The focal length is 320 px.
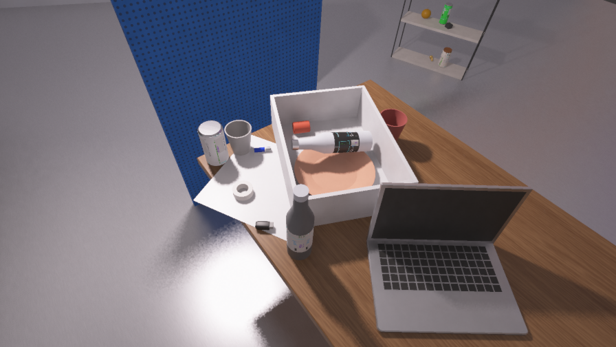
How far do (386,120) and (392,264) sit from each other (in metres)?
0.46

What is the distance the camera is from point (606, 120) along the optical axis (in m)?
2.16

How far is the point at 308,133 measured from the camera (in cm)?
104.3

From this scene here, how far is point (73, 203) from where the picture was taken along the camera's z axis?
159.8 cm

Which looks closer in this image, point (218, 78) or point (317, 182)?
point (317, 182)

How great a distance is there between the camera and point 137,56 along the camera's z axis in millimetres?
1003

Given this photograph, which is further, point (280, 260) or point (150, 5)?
point (150, 5)

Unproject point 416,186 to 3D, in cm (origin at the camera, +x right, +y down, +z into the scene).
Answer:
(22.3, 2.8, 66.5)

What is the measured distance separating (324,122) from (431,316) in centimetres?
64.9

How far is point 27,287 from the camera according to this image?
1327 millimetres

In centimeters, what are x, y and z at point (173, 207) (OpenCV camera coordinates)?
(-66.5, 16.8, 160.2)

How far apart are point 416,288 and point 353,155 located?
0.41 m

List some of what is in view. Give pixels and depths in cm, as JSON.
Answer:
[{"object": "plate", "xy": [333, 171], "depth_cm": 93.8}, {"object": "plug", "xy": [264, 225], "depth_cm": 80.1}, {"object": "cup", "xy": [239, 131], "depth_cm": 97.6}, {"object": "bottle", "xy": [336, 142], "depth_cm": 90.5}]

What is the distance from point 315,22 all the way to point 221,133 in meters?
0.75

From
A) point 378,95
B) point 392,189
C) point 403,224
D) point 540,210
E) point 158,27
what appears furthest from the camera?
point 378,95

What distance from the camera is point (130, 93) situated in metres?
2.18

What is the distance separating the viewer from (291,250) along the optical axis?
742 mm

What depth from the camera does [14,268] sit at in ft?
4.52
